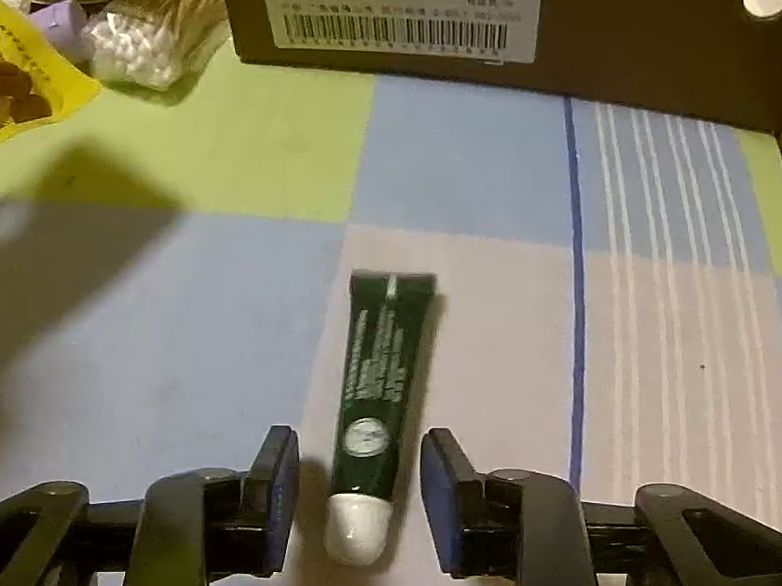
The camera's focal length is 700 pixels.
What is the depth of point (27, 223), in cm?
22.8
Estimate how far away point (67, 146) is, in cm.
24.9
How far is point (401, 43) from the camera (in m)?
0.251
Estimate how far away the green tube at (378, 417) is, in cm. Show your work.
Physical size ≈ 1.7 cm
Edge pixels: (339, 414), (411, 421)
Size in the image = √((411 - 339)² + (421 - 414)²) = 72 px
Distance = focal length · physical size / size in the image = 700 · 1.7 / 72 = 16.5 cm
